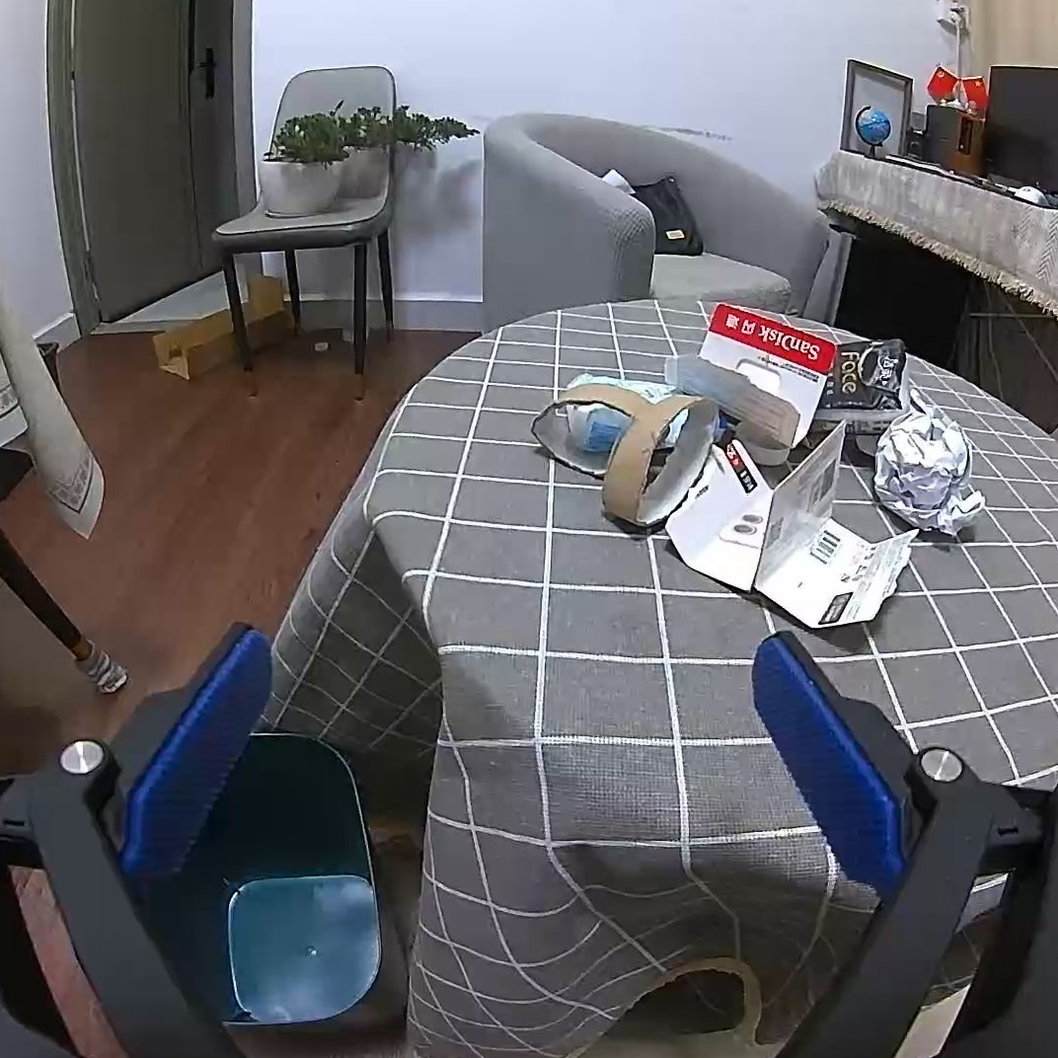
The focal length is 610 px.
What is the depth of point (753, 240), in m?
1.309
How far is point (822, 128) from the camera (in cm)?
142.6
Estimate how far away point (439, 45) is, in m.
1.394
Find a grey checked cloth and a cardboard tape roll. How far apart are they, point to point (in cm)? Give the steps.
Grey checked cloth: at (619, 834), depth ≈ 14.0 cm
Cardboard tape roll: at (641, 499), depth ≈ 24.2 cm
Gap in the image plane ≈ 8.9 cm
Depth gap = 24.2 - 14.0 = 10.2 cm
Total distance = √(gap in the image plane² + depth gap²) = √(8.9² + 10.2²) = 13.5 cm
